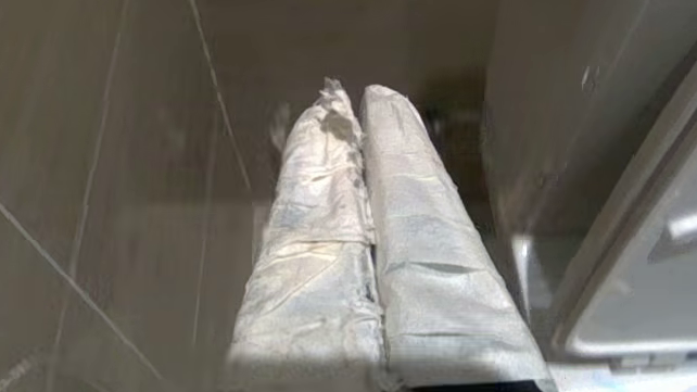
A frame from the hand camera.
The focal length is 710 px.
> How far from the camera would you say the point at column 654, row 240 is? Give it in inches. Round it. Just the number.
15
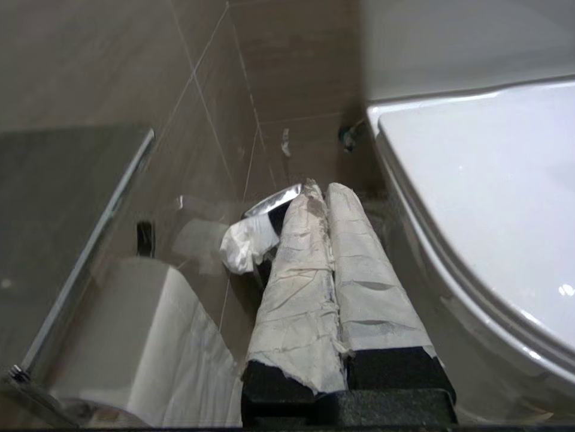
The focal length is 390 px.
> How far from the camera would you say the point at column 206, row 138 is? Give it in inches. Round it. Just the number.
26
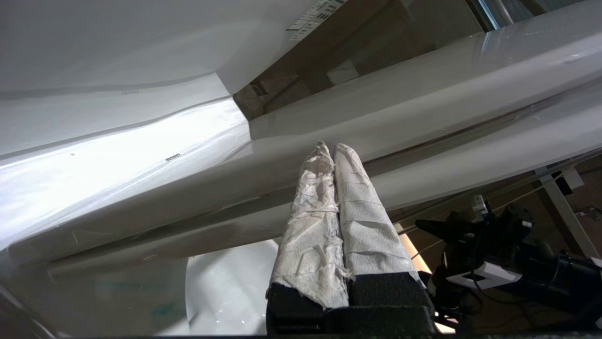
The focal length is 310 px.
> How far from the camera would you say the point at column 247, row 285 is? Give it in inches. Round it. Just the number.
23
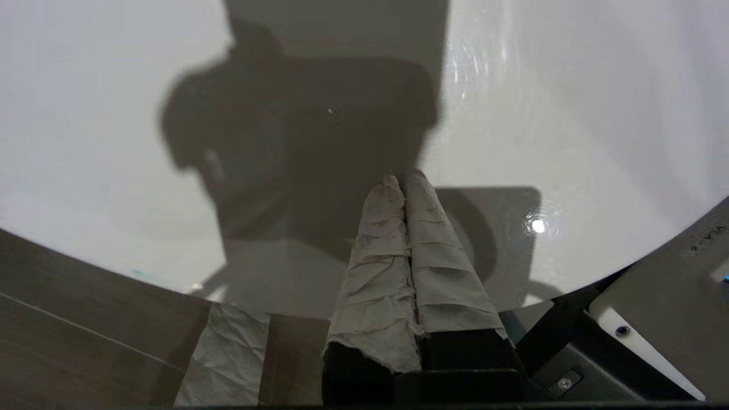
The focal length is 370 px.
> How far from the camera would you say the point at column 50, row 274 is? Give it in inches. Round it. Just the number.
20
